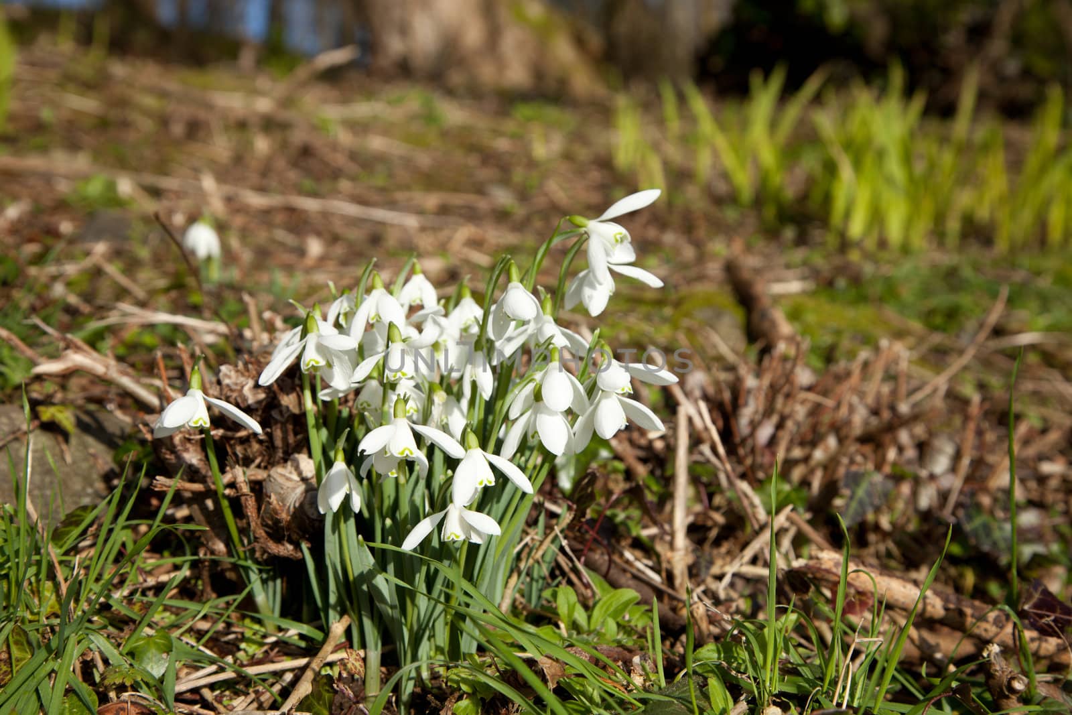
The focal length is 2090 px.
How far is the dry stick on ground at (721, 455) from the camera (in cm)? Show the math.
Edges: (675, 386), (764, 523)
Physical span: about 7.0 cm
Apparent span = sqrt((764 - 675)^2 + (523 - 386)^2) = 163 px
Distance = focal length * physical span / apparent span = 2090 * 7.0 / 163 = 89.8 cm
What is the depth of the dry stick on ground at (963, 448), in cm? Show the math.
Edges: (979, 393), (948, 520)
Physical span: about 6.0 cm
Apparent span = sqrt((979 - 948)^2 + (520 - 393)^2) = 131 px
Distance = focal length * physical span / apparent span = 2090 * 6.0 / 131 = 95.7 cm
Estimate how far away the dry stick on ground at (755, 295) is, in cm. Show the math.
Edges: (733, 244), (794, 340)
Physical span: about 6.8 cm
Apparent span = sqrt((794 - 733)^2 + (340 - 244)^2) = 114 px
Distance = focal length * physical span / apparent span = 2090 * 6.8 / 114 = 124.7 cm
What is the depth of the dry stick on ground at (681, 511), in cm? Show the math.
Edges: (679, 404), (679, 594)
Physical span: about 7.9 cm
Apparent span = 594 - 404 = 190 px
Distance = focal length * physical span / apparent span = 2090 * 7.9 / 190 = 86.9 cm
